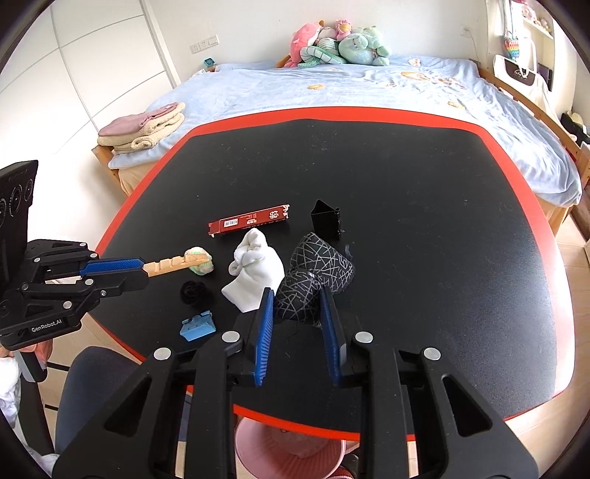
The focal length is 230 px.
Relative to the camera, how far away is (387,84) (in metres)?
0.673

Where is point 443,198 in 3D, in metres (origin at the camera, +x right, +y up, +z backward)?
(0.177, 0.049, -0.226)

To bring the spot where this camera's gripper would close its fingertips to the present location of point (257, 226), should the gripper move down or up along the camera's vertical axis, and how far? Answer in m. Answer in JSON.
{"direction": "up", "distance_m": 0.050}

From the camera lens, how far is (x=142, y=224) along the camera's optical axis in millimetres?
308

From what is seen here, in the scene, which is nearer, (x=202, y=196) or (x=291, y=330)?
(x=291, y=330)

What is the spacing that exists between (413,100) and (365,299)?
27.78 inches

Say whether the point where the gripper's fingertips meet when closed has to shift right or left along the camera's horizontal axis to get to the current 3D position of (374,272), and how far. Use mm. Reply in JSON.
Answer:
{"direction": "right", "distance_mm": 70}

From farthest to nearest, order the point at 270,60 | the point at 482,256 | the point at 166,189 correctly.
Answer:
the point at 270,60
the point at 166,189
the point at 482,256

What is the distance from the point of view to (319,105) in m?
0.585

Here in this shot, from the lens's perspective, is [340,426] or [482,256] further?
[482,256]

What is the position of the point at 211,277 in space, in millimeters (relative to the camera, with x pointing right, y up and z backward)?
(-86, -40, -223)

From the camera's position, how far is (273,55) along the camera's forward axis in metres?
1.197

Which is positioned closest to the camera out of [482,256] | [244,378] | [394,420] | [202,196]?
[394,420]

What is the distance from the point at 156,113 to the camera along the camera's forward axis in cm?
63.9

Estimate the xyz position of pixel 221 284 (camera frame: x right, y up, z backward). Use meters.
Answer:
(-0.073, -0.046, -0.215)

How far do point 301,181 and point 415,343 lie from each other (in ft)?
0.740

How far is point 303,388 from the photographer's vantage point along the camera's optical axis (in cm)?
14.5

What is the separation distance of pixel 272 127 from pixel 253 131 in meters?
0.038

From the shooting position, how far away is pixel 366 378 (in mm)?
64

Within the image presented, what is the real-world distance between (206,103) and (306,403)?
1038 millimetres

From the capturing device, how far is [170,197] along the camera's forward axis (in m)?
0.331

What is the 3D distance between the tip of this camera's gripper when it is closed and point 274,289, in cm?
5.6

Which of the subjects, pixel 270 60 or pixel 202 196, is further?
pixel 270 60

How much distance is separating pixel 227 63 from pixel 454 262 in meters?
1.817

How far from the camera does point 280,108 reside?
0.622 metres

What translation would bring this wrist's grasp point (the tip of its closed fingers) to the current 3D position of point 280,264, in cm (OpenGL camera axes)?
(-1.3, 1.5, -6.7)

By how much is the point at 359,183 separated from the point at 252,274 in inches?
6.69
